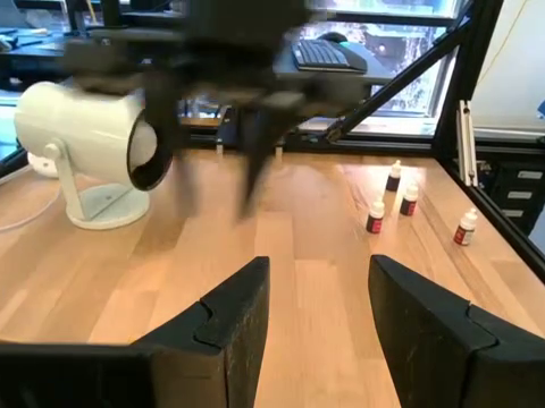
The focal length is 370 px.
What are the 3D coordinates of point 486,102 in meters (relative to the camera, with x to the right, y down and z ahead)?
(1.841, -0.874, 3.130)

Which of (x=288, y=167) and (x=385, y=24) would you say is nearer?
(x=288, y=167)

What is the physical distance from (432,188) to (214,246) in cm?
37.8

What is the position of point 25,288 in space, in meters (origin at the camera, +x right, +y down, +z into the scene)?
(-0.255, 0.087, 0.377)

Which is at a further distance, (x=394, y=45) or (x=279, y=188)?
(x=394, y=45)

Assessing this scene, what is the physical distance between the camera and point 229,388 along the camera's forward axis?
0.197 ft

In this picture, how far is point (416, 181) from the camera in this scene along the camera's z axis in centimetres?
62.2

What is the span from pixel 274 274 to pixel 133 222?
20.6cm

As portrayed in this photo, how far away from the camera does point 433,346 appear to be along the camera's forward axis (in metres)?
0.068

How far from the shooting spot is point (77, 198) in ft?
1.451

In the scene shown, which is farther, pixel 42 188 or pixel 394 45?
pixel 394 45

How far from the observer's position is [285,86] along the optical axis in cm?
23.7

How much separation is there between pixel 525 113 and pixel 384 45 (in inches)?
53.13

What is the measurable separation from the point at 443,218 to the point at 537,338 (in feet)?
1.681

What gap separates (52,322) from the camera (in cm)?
34.2

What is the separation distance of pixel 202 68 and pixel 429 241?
37.7 cm

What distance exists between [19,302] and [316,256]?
315 millimetres

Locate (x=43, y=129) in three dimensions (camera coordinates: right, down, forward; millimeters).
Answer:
(-255, -83, 409)

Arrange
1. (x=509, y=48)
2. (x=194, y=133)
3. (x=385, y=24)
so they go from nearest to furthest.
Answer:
1. (x=194, y=133)
2. (x=509, y=48)
3. (x=385, y=24)

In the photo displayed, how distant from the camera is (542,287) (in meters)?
0.414

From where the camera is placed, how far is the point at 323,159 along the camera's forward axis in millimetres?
687

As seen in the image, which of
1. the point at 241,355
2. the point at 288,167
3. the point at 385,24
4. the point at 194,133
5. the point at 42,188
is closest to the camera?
the point at 241,355

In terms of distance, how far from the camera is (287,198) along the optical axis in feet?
1.818
